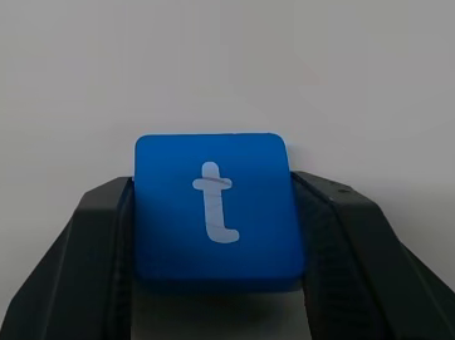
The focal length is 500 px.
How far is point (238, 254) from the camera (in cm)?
8.9
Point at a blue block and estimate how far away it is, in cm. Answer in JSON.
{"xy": [214, 210], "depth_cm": 9.3}
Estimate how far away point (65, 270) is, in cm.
6.6
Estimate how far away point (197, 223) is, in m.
0.092
